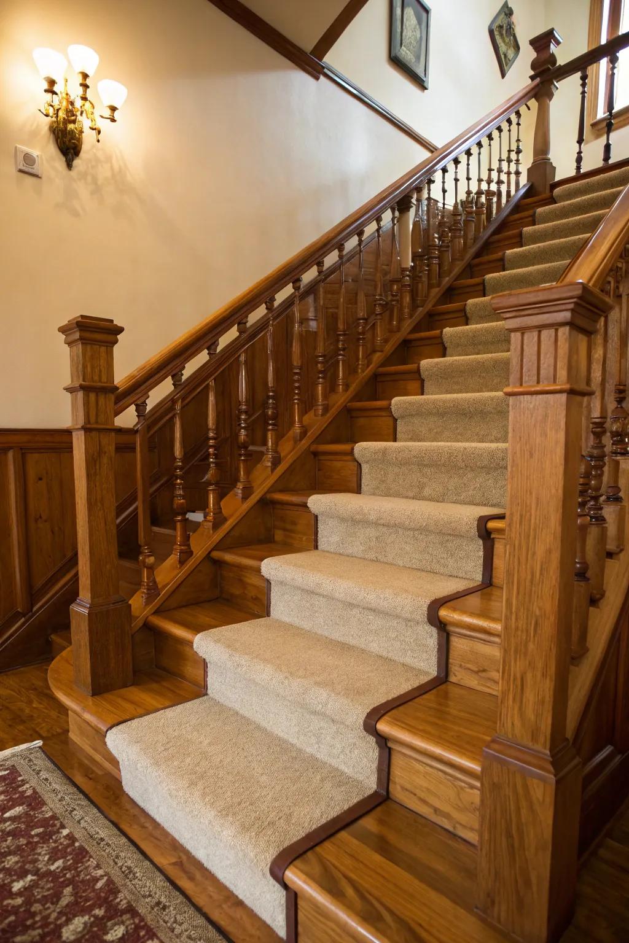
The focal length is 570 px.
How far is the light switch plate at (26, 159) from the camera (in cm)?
241.6
